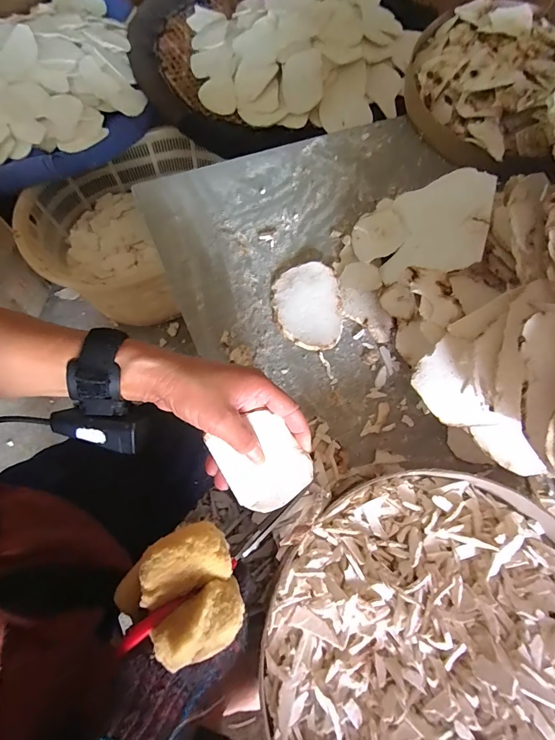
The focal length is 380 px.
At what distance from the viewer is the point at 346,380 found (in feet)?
1.410

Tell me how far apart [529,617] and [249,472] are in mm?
260

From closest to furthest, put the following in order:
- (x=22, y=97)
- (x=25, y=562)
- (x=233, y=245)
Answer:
1. (x=25, y=562)
2. (x=233, y=245)
3. (x=22, y=97)

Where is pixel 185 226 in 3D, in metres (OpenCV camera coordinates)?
(-0.121, -0.187, 0.495)

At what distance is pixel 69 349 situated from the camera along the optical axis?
272 millimetres

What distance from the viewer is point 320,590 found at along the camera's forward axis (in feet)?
1.027

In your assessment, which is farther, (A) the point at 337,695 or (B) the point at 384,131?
(B) the point at 384,131

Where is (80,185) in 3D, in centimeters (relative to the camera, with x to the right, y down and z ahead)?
(-53.3, -50.0, 102.5)

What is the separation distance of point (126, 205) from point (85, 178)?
0.378 ft

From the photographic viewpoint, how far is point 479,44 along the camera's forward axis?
1.764 ft

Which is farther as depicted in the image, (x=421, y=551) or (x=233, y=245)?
(x=233, y=245)

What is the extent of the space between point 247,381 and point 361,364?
0.186 meters

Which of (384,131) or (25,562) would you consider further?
(384,131)

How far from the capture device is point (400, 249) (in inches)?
18.05

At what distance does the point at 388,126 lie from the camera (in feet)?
1.922

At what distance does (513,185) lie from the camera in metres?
0.447

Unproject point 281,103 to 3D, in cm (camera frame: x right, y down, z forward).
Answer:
(1.1, -66.8, 94.9)

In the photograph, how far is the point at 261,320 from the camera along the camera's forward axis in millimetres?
452

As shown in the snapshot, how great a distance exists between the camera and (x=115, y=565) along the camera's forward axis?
0.355 metres

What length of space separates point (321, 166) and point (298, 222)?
107 millimetres

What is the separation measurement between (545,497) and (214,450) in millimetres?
338

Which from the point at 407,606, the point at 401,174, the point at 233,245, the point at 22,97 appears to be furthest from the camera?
the point at 22,97

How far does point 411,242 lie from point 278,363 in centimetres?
21.7
